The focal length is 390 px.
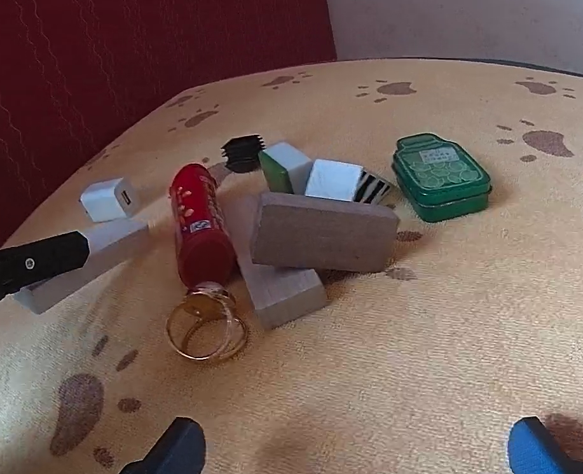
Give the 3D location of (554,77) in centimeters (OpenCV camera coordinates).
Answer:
(28.2, -19.9, 34.9)

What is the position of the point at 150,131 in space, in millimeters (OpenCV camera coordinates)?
(-182, -139, 470)

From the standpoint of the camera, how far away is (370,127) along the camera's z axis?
0.300m

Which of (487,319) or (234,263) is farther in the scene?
(234,263)

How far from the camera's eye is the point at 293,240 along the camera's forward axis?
16.4cm

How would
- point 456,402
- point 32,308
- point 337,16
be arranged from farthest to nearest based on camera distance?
point 337,16 → point 32,308 → point 456,402

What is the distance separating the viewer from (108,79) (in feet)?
1.701

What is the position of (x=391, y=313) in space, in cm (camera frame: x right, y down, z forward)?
(4.1, 3.1, 15.5)

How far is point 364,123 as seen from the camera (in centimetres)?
30.9

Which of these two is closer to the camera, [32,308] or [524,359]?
[524,359]

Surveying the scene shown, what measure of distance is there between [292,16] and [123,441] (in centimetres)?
125.2

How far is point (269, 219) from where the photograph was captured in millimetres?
159

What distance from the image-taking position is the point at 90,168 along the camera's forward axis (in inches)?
17.36

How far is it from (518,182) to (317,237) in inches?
5.27

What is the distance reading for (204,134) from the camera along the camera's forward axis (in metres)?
0.388

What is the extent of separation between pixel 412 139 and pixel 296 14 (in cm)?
113.3

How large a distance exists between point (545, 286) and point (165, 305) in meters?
0.185

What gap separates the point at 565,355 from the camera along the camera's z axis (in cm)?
11.7

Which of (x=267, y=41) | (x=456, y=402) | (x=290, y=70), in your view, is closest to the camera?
(x=456, y=402)

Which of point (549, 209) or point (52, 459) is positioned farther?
point (549, 209)

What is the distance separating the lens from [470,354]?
130 mm

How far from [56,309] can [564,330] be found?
288 millimetres

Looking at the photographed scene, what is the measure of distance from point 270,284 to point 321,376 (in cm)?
4.6
